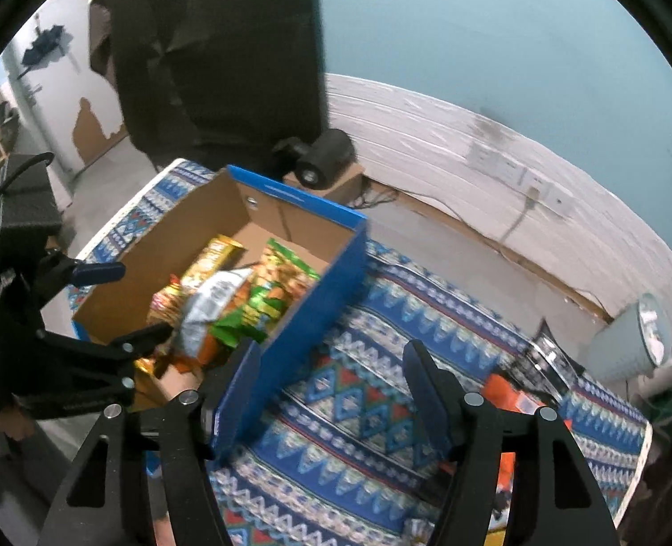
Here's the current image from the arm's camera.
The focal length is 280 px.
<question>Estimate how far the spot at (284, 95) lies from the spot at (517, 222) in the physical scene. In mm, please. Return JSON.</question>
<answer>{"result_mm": 800}</answer>
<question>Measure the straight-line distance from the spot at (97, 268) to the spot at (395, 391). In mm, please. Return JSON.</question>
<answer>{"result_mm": 314}</answer>
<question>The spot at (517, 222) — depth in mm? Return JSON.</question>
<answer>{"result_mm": 714}</answer>
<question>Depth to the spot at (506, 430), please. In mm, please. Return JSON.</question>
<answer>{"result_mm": 61}</answer>
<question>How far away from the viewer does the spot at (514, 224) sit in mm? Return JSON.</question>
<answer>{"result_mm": 730}</answer>
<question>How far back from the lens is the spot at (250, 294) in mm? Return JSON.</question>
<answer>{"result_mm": 286}</answer>
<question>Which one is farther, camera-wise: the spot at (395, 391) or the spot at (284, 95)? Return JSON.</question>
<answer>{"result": "spot at (284, 95)"}</answer>
